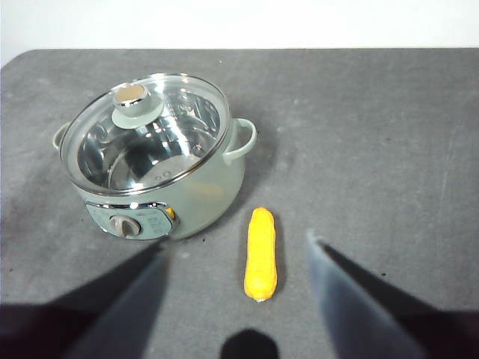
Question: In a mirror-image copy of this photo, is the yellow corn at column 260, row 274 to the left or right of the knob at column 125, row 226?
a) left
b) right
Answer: a) left

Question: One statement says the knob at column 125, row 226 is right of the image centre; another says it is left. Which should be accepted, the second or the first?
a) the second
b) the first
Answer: a) the second

